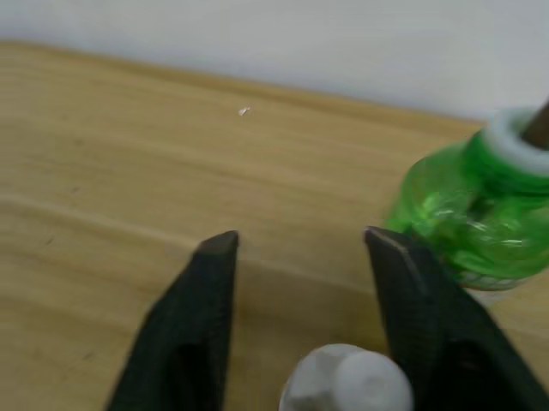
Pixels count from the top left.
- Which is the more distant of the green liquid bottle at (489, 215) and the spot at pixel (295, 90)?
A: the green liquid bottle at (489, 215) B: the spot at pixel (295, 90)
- B
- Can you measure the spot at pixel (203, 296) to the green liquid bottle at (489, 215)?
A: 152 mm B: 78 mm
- B
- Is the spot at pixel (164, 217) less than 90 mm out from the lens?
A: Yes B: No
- B
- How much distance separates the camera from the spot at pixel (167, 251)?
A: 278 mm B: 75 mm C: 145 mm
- C
